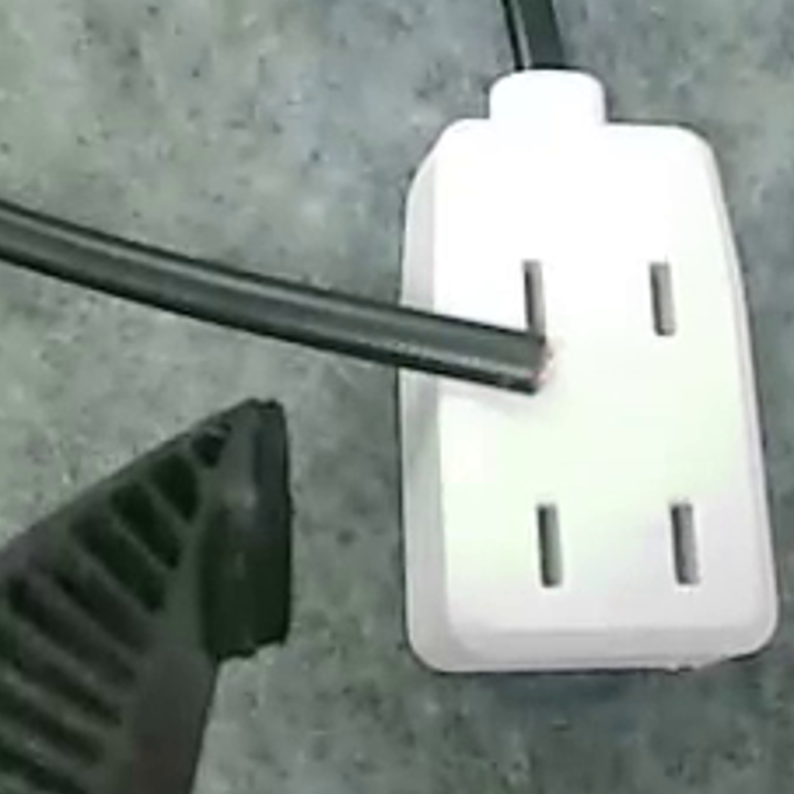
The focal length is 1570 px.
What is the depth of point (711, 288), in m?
0.14
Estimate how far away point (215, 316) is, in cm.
14.3
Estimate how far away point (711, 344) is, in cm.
14.2
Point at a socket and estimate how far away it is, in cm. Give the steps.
Location: (596, 390)
Opposite edges: (574, 73), (594, 667)
Apparent size = sqrt((594 - 574)^2 + (667 - 73)^2) = 594 px
Physical size ≈ 5.6 cm
Depth = focal length * physical size / apparent size = 1570 * 5.6 / 594 = 14.8 cm
